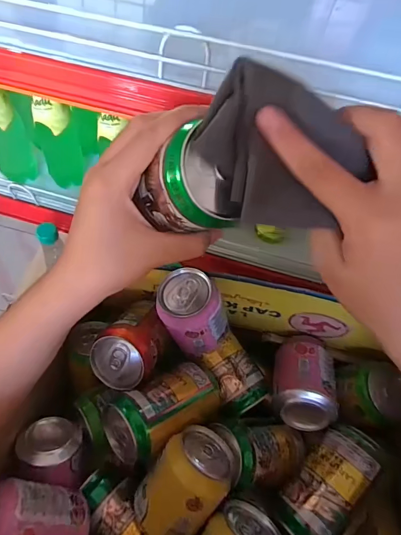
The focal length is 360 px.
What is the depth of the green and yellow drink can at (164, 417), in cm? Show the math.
Endpoints: (110, 449), (212, 377)
Actual size ≈ 12.7 cm
Apparent size = √((212 - 110)² + (449 - 377)²) = 125 px
Distance = focal length × actual size / apparent size = 360 × 12.7 / 125 = 36.6 cm
